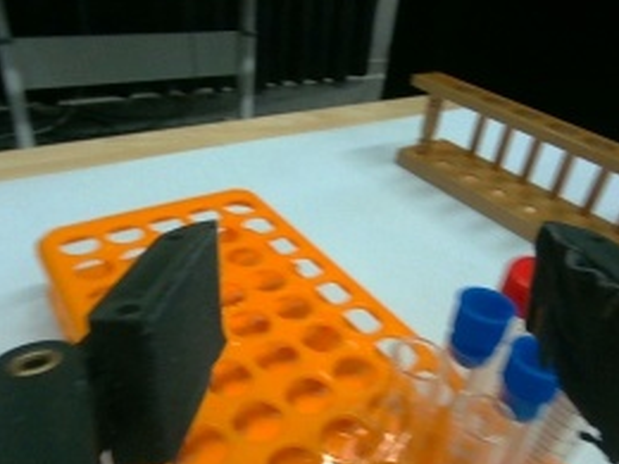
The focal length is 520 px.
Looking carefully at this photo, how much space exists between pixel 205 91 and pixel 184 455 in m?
2.377

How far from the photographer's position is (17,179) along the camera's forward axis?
401mm

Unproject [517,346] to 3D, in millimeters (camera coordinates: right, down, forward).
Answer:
(55, 30, 135)

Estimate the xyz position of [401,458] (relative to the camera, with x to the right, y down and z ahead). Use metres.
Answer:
(0.031, 0.076, 0.172)

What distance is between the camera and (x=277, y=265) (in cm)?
26.1

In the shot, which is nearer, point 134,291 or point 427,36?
point 134,291

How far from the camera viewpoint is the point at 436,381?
5.77 inches

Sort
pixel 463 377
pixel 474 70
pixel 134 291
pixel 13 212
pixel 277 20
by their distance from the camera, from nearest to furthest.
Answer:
pixel 134 291
pixel 463 377
pixel 13 212
pixel 474 70
pixel 277 20

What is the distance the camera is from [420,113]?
2.240 feet

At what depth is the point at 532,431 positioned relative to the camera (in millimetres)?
140

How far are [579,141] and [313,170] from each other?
21.7cm

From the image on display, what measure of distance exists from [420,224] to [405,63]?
1344mm

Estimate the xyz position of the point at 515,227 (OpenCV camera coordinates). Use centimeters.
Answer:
(16.5, -0.4, 40.6)

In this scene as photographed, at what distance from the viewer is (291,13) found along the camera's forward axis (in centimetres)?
239.5

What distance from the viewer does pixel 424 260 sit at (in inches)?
14.32

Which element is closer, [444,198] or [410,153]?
[444,198]

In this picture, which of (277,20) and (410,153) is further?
(277,20)

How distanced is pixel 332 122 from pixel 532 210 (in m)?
0.282

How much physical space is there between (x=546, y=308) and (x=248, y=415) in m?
0.128

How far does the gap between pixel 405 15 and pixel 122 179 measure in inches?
55.01

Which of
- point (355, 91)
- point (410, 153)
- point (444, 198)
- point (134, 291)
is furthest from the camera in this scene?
point (355, 91)

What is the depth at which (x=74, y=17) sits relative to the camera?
70.15 inches

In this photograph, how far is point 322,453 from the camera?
174 mm
